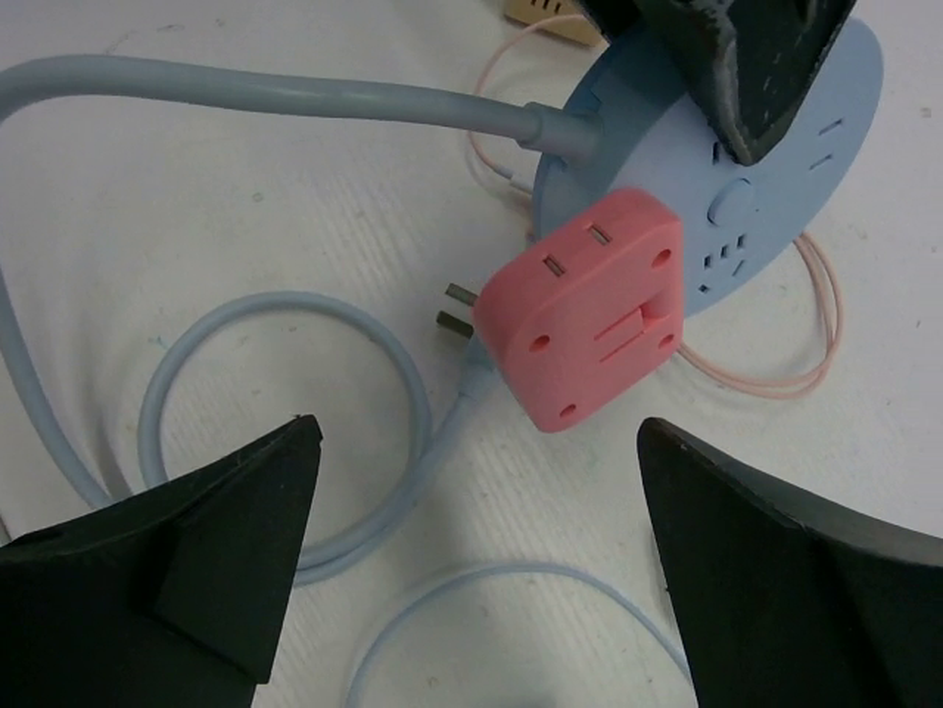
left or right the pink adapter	right
